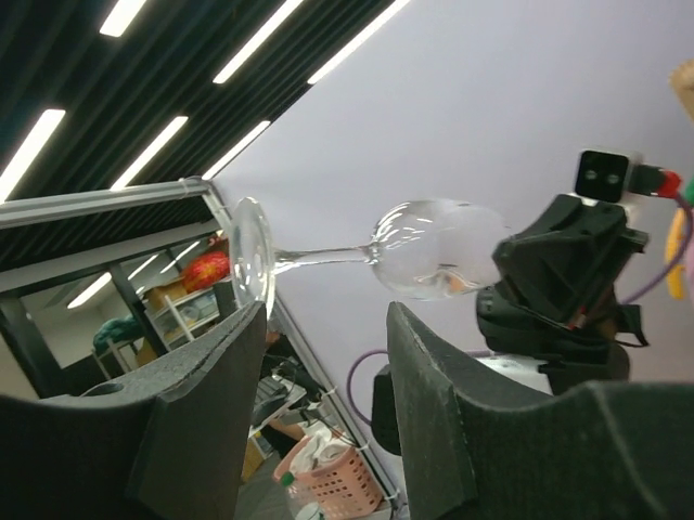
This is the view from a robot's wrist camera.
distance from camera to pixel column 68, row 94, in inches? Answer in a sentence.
The depth of pixel column 68, row 94 is 84.4 inches.

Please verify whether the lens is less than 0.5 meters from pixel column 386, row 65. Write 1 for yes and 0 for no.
0

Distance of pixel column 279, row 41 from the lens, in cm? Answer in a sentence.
Along the camera's viewing axis, pixel column 279, row 41 is 276.9 centimeters out.

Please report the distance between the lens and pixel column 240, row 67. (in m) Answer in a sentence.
From the lens, pixel column 240, row 67 is about 2.774 meters away.

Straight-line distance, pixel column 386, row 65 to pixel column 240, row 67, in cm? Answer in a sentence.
A string stretched from pixel column 386, row 65 to pixel column 240, row 67 would measure 231.3 centimeters.

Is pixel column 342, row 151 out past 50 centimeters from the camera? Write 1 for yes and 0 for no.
1

